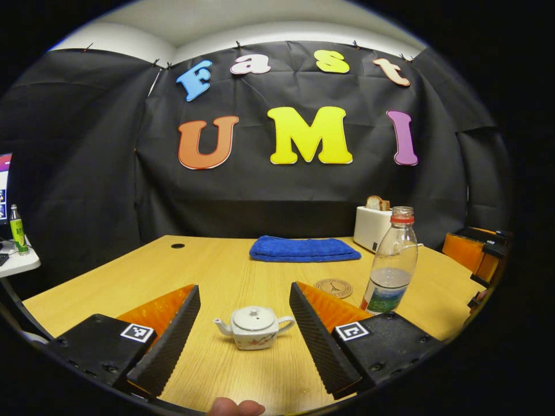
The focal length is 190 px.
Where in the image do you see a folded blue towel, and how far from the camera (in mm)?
[303,249], 533 mm

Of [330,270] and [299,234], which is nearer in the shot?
[330,270]

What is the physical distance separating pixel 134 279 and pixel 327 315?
0.421m

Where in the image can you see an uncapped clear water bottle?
[392, 263]

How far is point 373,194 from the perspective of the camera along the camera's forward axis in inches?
26.80

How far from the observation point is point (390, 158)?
662mm

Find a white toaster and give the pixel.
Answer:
(372, 226)

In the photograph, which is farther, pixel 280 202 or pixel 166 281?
pixel 280 202

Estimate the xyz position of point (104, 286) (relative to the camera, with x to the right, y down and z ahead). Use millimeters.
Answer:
(-363, 197, 228)

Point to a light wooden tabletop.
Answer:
(225,271)

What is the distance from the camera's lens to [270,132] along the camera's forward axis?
69.2cm

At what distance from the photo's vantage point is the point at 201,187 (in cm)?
70.2

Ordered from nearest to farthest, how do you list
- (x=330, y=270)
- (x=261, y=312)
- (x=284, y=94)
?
(x=261, y=312) < (x=330, y=270) < (x=284, y=94)

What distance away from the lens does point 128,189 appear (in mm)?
669

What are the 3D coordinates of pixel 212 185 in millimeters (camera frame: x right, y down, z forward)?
(-258, -103, 700)

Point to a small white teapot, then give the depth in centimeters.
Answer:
[253, 327], 15.8 centimeters

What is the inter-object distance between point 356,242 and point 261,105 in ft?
2.432

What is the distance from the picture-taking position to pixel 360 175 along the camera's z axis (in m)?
0.674

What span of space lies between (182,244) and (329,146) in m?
0.694

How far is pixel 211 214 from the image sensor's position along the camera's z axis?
0.705 metres

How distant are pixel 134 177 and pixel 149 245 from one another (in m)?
0.451

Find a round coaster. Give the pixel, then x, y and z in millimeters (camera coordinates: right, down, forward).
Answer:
[333, 287], at (125, 185, 343)

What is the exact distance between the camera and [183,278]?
35.0cm
